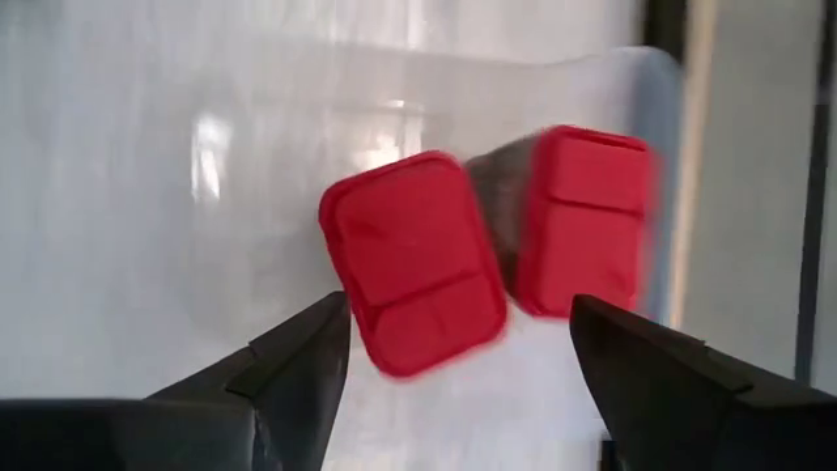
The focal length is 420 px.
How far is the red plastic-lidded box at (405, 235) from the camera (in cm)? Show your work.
Actual size ~ 6.4 cm
Edge pixels: (383, 167), (446, 359)
Size in the image = sqrt((446 - 383)**2 + (359 - 167)**2) = 202 px
Depth = focal length * actual size / size in the image = 420 * 6.4 / 202 = 13.3 cm
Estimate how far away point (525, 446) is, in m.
0.24
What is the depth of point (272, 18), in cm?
20.8
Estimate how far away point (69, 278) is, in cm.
19.0
